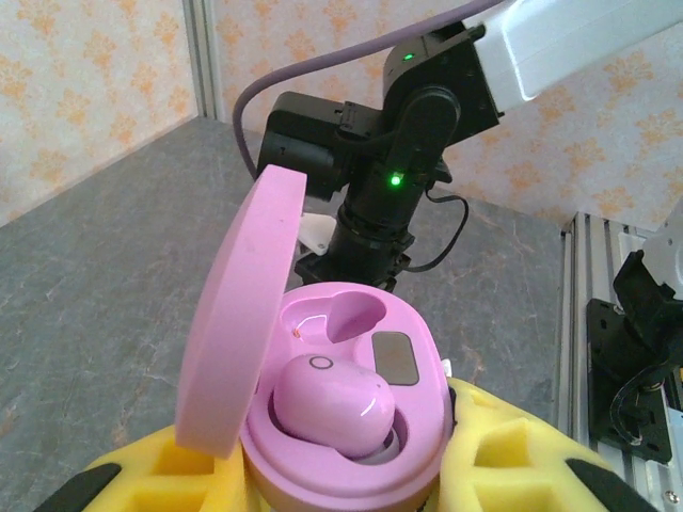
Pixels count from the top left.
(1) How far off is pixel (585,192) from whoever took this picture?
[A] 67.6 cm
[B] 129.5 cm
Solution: [A] 67.6 cm
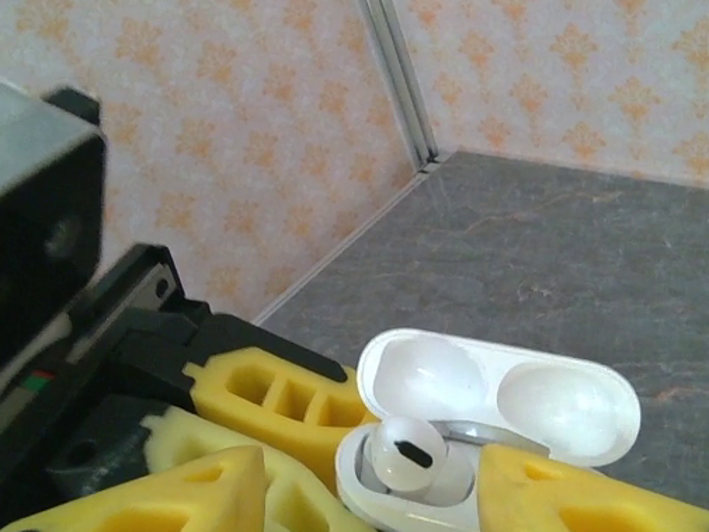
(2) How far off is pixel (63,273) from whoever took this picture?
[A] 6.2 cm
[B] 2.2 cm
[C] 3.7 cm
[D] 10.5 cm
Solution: [D] 10.5 cm
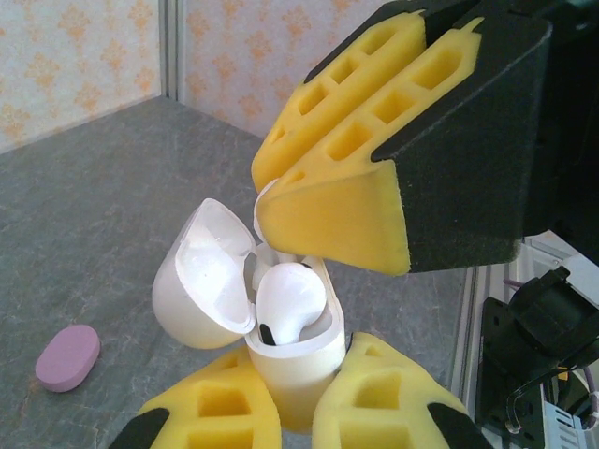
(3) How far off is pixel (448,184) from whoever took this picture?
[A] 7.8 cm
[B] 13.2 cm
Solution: [A] 7.8 cm
